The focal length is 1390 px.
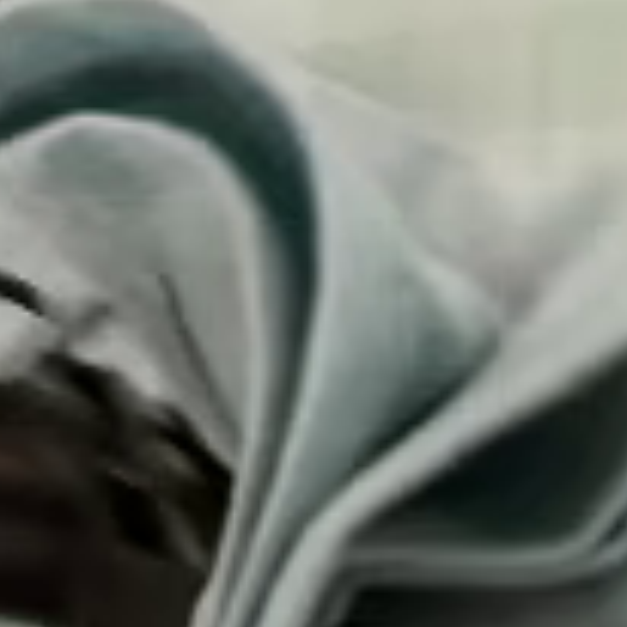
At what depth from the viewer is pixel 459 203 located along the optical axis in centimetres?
44.9

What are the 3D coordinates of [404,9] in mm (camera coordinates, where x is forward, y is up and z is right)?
(472, 101, 30)

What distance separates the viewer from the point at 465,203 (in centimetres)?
44.8

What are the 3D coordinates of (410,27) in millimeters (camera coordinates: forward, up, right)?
(470, 94, 32)

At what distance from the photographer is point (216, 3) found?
1.656 ft

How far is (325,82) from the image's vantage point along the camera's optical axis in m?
0.480

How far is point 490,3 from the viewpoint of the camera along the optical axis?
18.02 inches

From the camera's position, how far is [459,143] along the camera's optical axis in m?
0.454

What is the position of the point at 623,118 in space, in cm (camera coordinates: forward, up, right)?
(43.1, 5.8, 9.3)

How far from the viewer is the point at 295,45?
48.9 centimetres

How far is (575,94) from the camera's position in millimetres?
439

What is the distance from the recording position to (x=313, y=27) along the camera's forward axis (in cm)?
48.6
